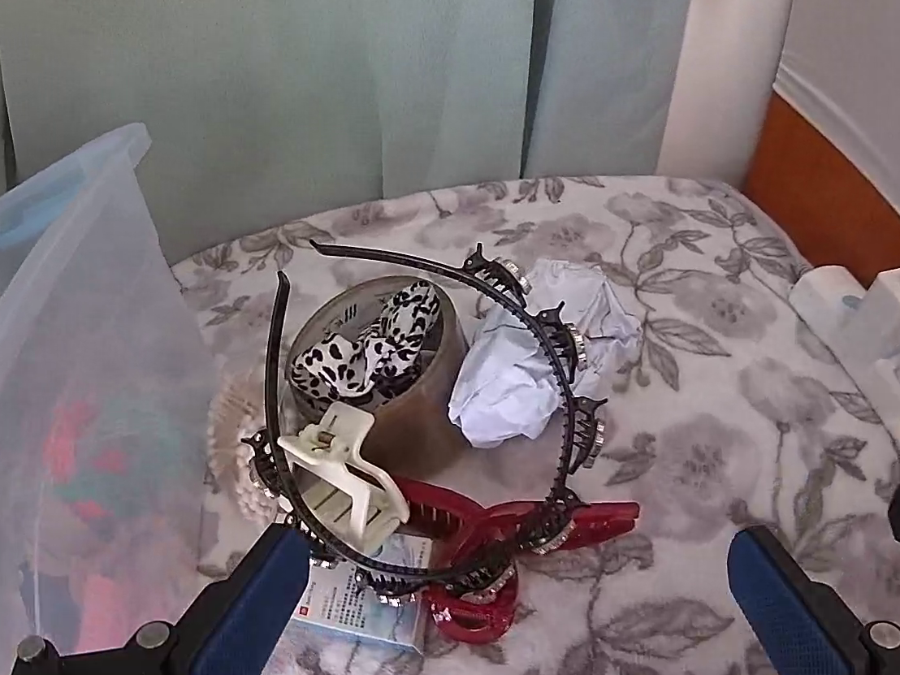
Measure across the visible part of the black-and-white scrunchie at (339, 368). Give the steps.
Actual span ≈ 6.5 cm
Opposite edges: (307, 398), (440, 316)
Apparent span = sqrt((440 - 307)^2 + (398 - 316)^2) = 156 px
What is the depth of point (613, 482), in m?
0.23
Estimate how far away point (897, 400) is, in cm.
23.0
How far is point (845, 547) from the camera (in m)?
0.20
